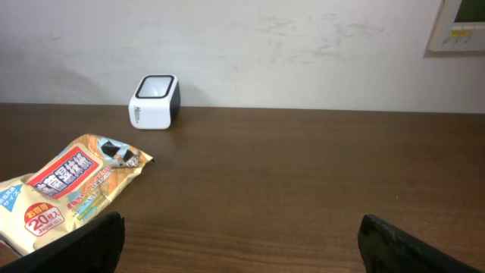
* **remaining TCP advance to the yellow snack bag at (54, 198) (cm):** 16.8
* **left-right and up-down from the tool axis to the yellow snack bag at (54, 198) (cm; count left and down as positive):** +23.0, +12.4
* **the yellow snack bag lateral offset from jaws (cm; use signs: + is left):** +23.0
